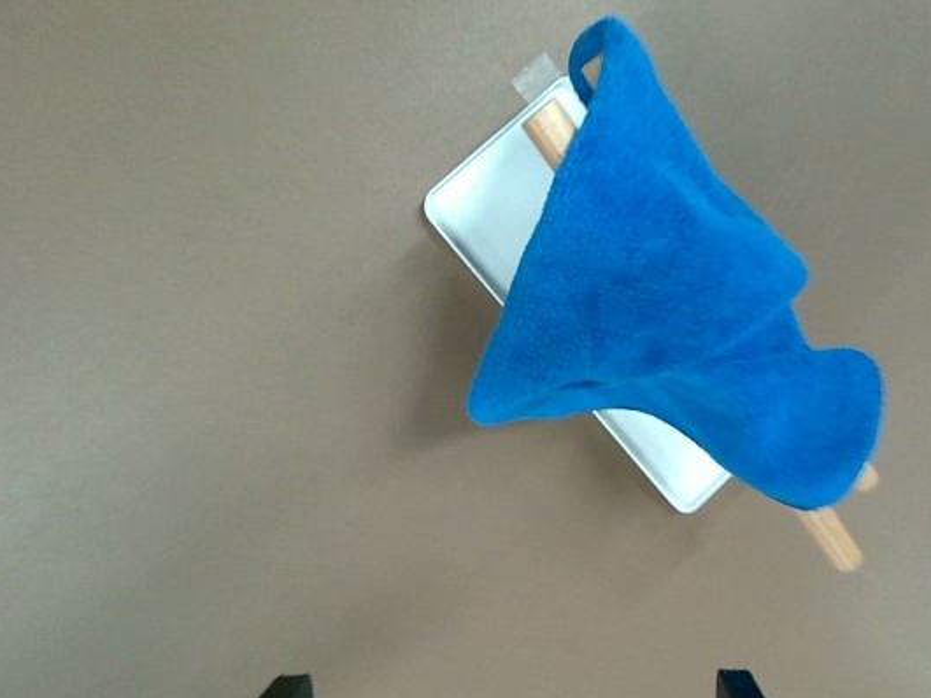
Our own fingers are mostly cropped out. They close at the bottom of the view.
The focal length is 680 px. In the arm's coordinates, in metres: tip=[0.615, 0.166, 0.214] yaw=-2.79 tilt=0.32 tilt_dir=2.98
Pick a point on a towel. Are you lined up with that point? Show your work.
Towel: at (654, 288)
Spot straight below the gripper: (428, 450)
Error right in the picture ≈ 0.069 m
Error up in the picture ≈ 0.090 m
Picture right, in the arm's axes = (cos(yaw), sin(yaw)) = (cos(-2.79), sin(-2.79)) = (-0.939, -0.344)
Picture up, in the arm's axes = (-sin(yaw), cos(yaw)) = (0.344, -0.939)
Move = error right × picture right + error up × picture up = 0.069 × (-0.939, -0.344) + 0.090 × (0.344, -0.939) = (-0.034, -0.108) m
New position = tip + move = (0.615, 0.166) + (-0.034, -0.108) = (0.581, 0.058) m
Distance to move = √((-0.034)² + (-0.108)²) = 0.113 m
Lined up (within 0.02 m)? 0.113 ≥ 0.02, so no
